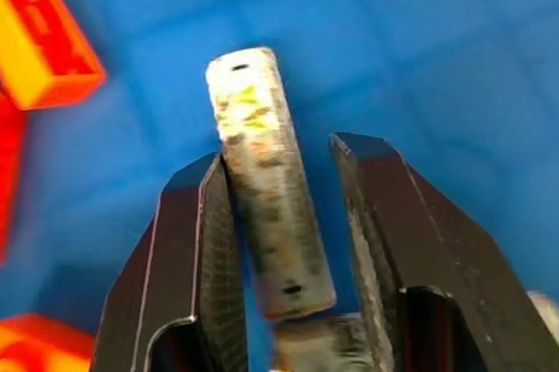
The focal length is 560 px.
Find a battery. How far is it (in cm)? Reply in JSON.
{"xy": [263, 158], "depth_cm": 10.3}
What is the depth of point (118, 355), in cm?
6.3
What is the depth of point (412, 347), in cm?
6.7
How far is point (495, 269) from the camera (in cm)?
6.6
